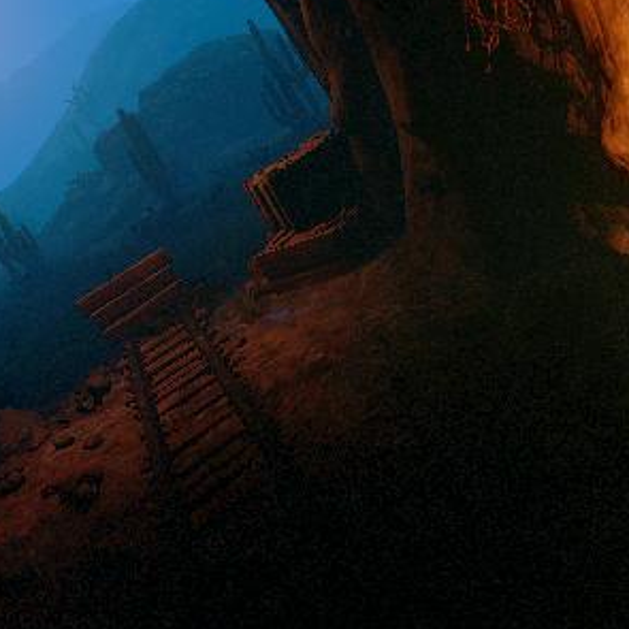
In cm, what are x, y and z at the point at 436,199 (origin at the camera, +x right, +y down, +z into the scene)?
(94, -89, 533)

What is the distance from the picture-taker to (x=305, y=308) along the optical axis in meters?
6.25

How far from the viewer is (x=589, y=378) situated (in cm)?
321

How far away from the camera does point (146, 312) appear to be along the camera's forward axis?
26.3 feet

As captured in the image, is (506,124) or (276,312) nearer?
(506,124)

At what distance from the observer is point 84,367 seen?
1074 cm

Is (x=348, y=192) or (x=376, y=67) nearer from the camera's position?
(x=376, y=67)

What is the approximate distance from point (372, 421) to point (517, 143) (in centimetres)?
207

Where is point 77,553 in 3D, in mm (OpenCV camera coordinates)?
(-1560, 1577, 4460)

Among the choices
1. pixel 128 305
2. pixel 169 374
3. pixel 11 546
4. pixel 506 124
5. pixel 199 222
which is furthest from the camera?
pixel 199 222

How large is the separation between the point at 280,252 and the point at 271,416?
244cm

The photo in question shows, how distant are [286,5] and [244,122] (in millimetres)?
27904

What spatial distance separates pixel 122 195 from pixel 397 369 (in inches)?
1121

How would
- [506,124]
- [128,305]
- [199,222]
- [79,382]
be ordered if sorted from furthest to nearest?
[199,222], [79,382], [128,305], [506,124]

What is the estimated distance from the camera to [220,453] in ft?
15.5

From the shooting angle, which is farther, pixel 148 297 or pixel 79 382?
pixel 79 382

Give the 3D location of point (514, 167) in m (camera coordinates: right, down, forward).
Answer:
(1.36, -0.99, 4.64)

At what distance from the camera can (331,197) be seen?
263 inches

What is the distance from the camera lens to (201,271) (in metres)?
12.5

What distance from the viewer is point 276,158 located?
70.4ft

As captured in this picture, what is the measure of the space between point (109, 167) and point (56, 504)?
33.1 metres

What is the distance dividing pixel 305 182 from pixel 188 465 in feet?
10.1

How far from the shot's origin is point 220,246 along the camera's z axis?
1349 cm
